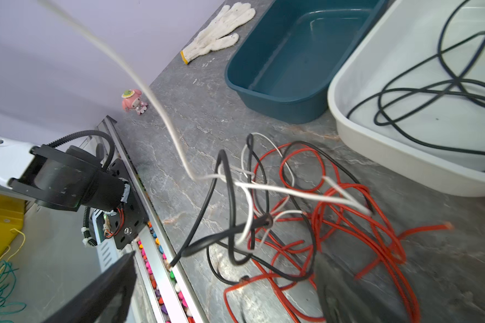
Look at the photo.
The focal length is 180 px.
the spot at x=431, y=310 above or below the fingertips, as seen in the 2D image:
Below.
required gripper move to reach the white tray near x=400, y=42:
Right 23 cm, up 10 cm, forward 21 cm.
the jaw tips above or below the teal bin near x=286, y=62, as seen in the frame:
Below.
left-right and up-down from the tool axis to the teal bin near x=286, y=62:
Right 11 cm, up 8 cm.
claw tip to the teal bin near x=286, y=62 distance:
33 cm.
